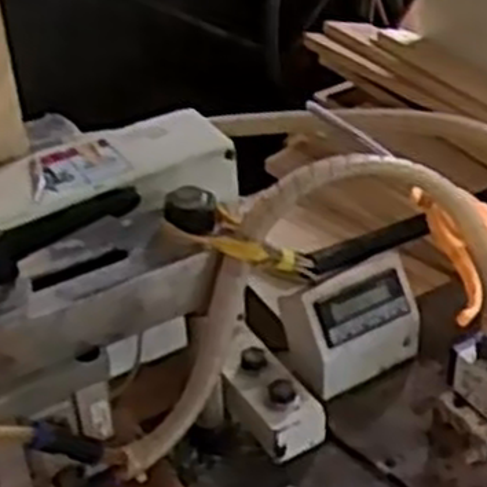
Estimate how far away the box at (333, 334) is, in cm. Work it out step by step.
Edges: (249, 323), (414, 294)
Real size ≈ 12.5 cm
Apparent size = √((414 - 249)² + (323 - 294)²) = 168 px
Focal length ≈ 1040 px
Depth = focal length × real size / apparent size = 1040 × 12.5 / 168 = 77.4 cm
